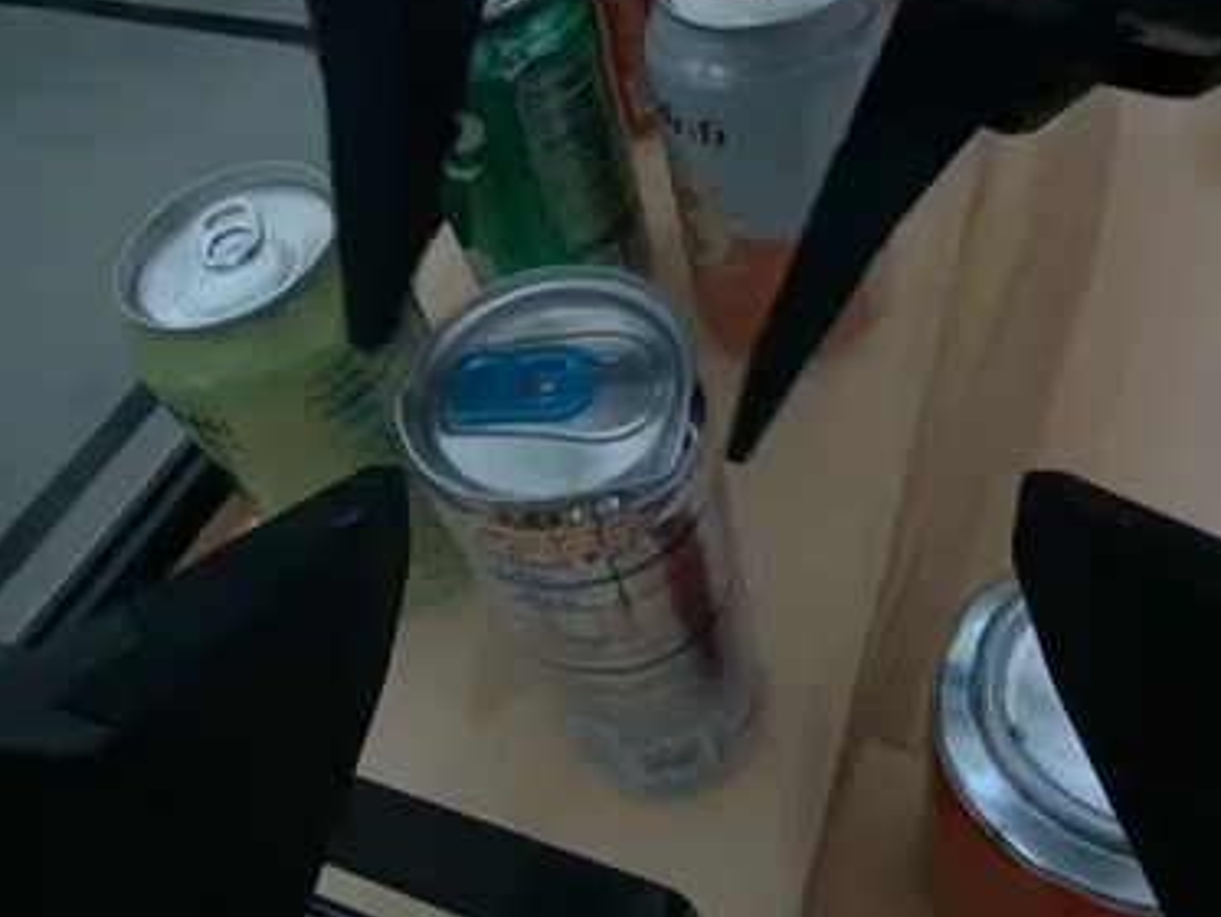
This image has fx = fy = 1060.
Looking at the silver can seen at (548, 401), how wide is it? Round it.
About 4 cm
Tell me the distance between the camera and the green can seen at (541, 198). Round it.
About 33 cm
Compute the depth of the silver can seen at (548, 401) in camera coordinates. Round it.
About 18 cm
